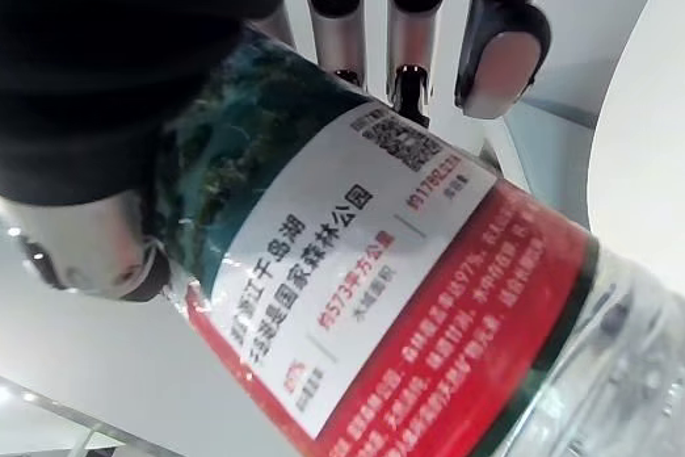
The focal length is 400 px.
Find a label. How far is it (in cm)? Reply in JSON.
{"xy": [394, 286], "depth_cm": 6.6}
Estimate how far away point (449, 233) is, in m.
0.069
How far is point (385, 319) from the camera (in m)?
0.065
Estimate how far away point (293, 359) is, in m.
0.069
